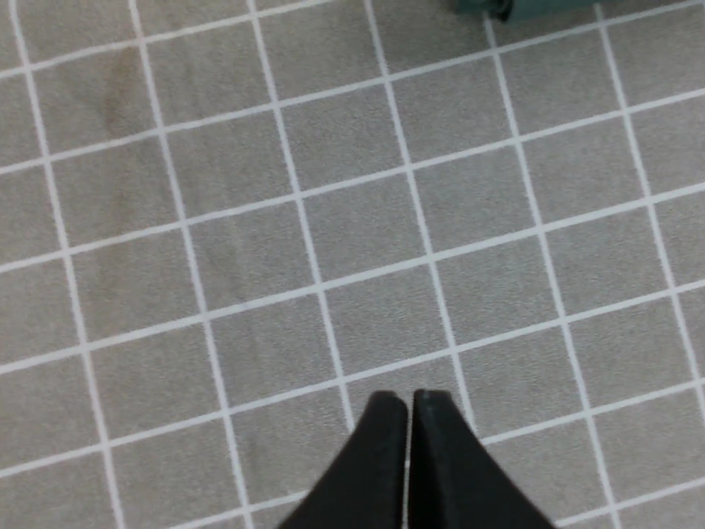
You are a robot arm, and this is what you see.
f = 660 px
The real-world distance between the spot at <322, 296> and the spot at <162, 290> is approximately 6.5 centimetres.
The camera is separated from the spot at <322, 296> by 27.5 centimetres.
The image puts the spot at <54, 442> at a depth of 27.1 centimetres.
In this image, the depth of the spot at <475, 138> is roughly 28.0 centimetres.
